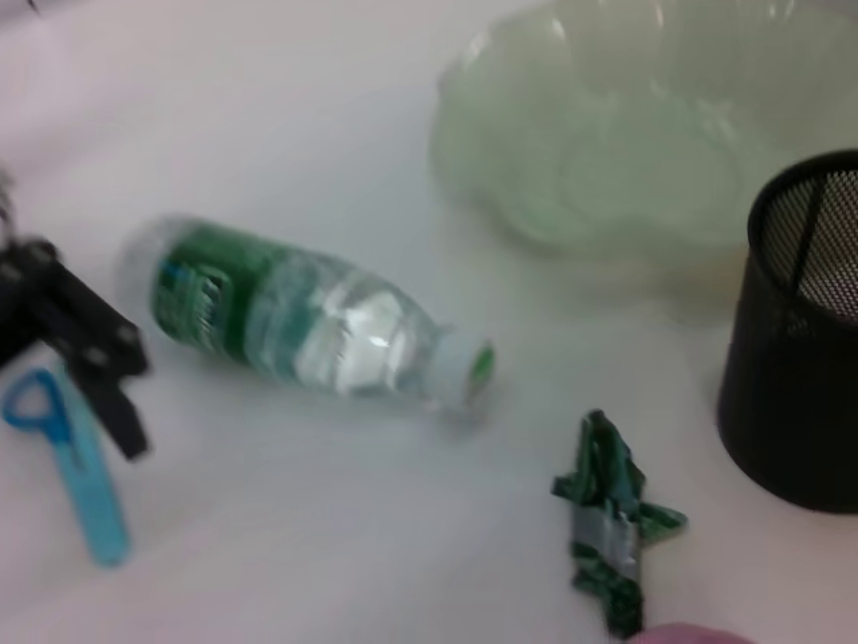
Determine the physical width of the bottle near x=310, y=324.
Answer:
Around 0.057 meters, I'd say.
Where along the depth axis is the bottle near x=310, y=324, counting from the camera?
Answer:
Close to 0.331 meters.
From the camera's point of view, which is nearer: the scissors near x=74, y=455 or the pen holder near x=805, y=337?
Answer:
I'd say the pen holder.
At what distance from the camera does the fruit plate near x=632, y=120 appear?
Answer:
Somewhere near 0.459 meters.
